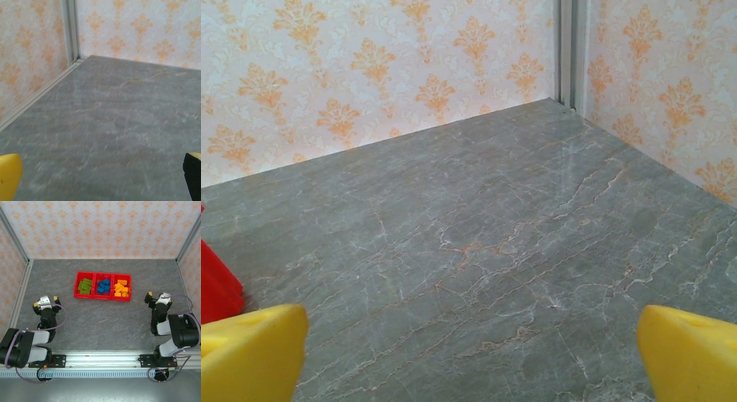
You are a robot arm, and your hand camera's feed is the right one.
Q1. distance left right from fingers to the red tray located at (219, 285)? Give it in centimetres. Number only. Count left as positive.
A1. +17.0

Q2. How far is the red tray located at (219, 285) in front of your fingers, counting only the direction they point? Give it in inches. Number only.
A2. 4.0

